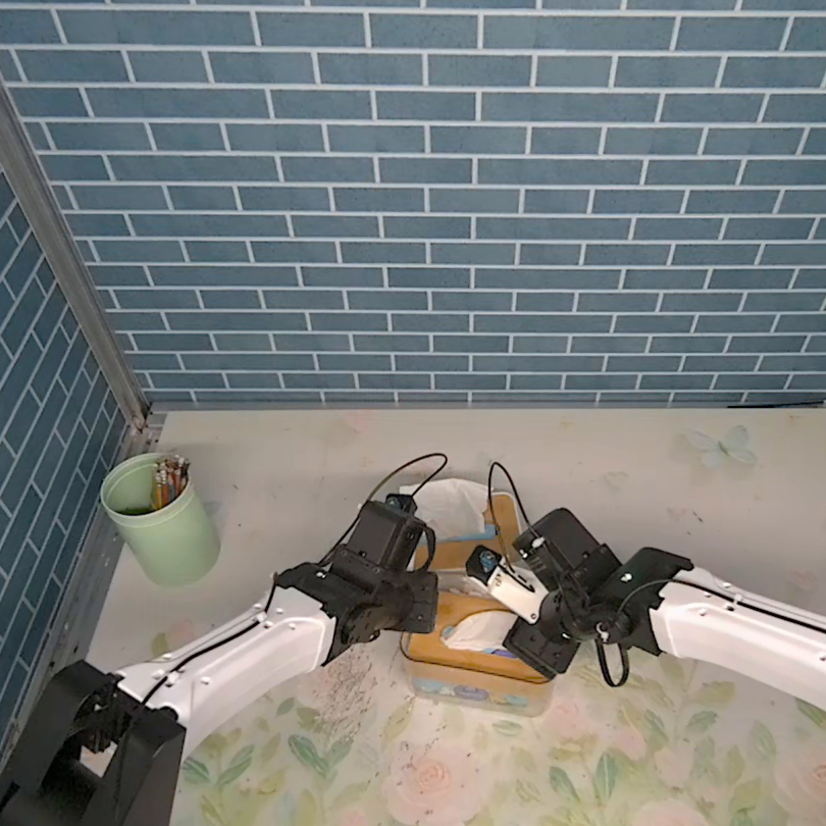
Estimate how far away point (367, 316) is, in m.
1.127
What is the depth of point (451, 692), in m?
0.893
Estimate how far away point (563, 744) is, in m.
0.883
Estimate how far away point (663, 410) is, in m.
1.276
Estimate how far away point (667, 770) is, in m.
0.869
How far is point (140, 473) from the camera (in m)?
0.974
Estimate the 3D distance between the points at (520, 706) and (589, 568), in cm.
30.1
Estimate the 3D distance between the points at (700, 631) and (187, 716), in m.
0.368
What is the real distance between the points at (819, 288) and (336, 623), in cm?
88.0
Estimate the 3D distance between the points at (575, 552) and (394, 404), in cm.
65.6
